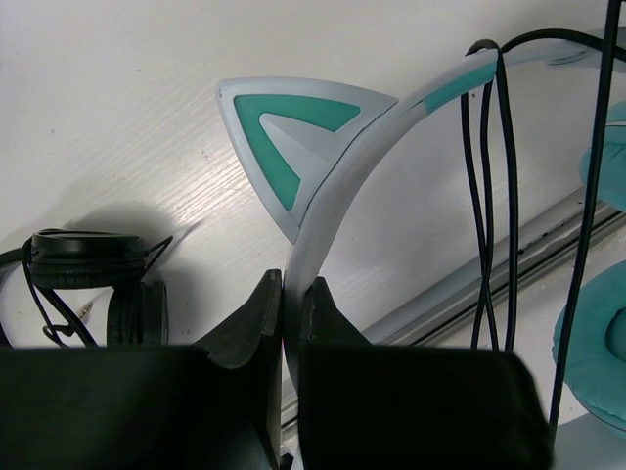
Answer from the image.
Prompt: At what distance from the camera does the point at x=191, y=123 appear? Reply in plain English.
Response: Depth: 0.277m.

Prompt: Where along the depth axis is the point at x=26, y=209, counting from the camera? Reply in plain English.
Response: Its depth is about 0.288m.

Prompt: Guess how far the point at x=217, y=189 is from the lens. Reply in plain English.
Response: 0.287m.

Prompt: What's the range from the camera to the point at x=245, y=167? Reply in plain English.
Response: 0.116m.

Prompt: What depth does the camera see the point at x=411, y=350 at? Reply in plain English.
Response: The depth is 0.035m.

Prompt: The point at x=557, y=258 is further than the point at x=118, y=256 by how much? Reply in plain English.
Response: The point at x=557, y=258 is farther by 0.053m.

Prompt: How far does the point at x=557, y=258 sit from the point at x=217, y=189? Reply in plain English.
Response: The distance is about 0.269m.

